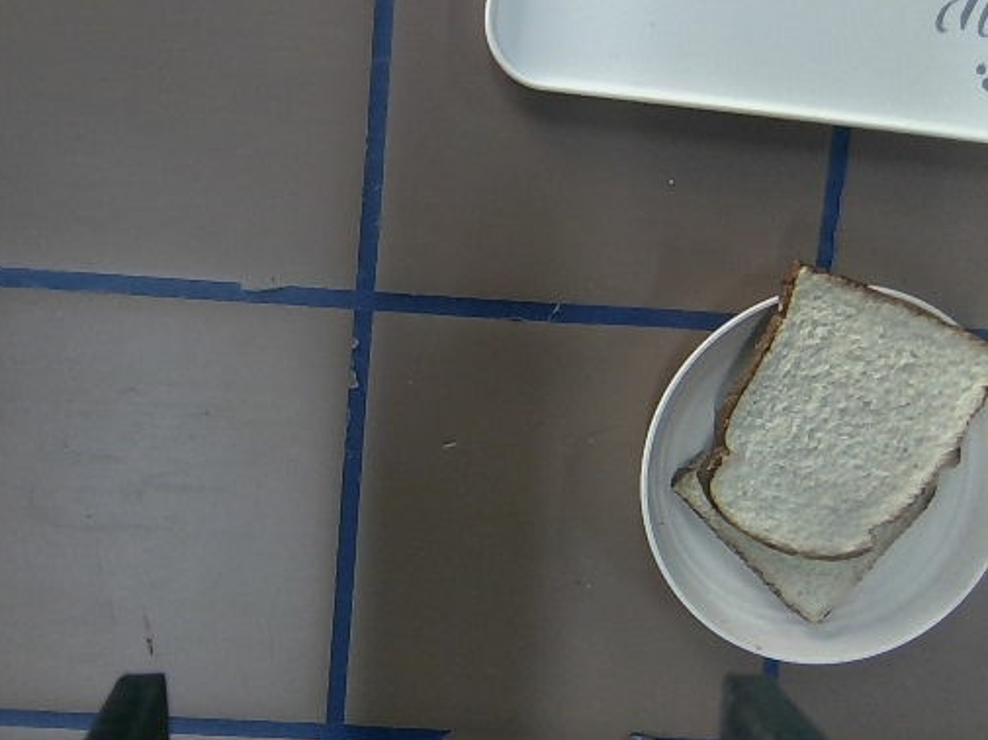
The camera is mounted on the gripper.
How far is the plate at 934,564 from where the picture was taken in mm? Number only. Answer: 494
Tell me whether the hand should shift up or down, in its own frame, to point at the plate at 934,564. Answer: down
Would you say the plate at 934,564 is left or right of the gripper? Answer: right
